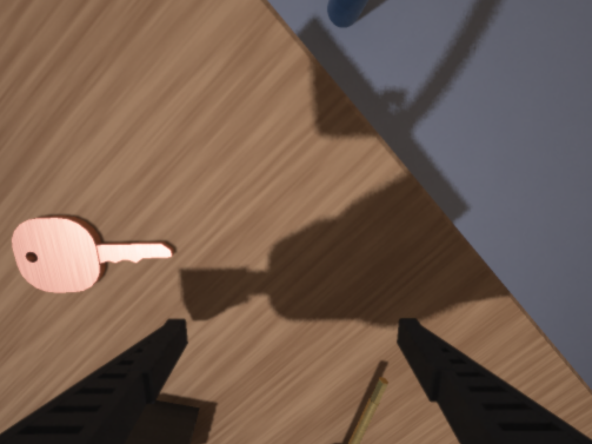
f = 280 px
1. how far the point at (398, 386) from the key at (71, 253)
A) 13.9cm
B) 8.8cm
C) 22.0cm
A) 13.9cm
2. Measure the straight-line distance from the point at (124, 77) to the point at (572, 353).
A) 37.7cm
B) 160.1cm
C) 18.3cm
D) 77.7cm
B) 160.1cm
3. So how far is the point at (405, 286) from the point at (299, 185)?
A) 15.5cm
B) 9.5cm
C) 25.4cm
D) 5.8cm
D) 5.8cm
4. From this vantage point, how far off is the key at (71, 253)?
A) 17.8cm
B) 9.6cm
B) 9.6cm
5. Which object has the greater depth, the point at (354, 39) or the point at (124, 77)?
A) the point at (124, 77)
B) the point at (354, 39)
B) the point at (354, 39)
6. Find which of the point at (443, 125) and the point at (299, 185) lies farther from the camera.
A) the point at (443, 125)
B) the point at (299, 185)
A) the point at (443, 125)
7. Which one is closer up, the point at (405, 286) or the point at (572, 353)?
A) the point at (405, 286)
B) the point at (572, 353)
A) the point at (405, 286)
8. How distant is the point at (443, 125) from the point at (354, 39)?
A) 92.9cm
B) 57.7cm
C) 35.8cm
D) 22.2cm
C) 35.8cm
